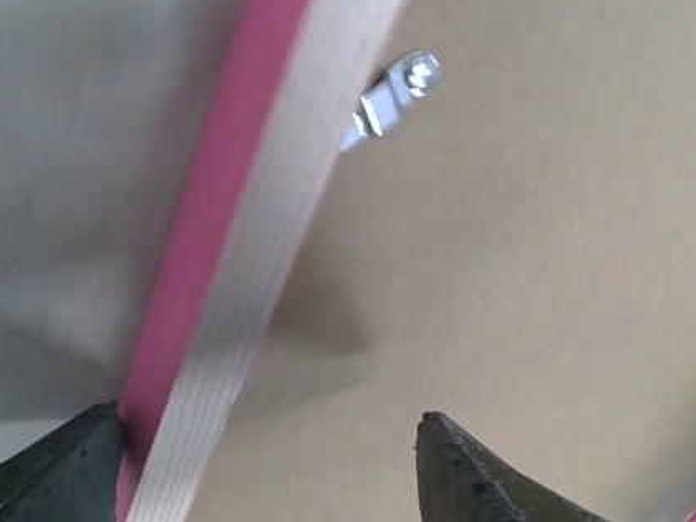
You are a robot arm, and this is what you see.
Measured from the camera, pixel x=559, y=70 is 0.150 meters away.
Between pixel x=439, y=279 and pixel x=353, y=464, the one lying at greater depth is pixel x=353, y=464.
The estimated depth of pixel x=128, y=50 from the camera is 0.106 meters.
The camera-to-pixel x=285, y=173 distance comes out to 0.120 meters.
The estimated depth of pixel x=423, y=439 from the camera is 0.142 meters.
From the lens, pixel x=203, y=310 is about 0.127 meters away.
